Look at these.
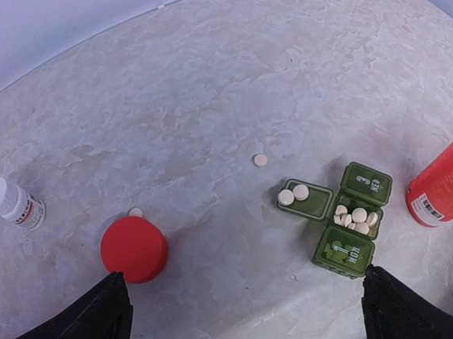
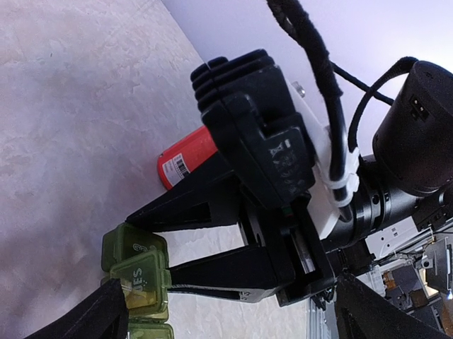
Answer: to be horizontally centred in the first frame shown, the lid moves left.
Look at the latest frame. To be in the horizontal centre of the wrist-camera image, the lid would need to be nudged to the right.
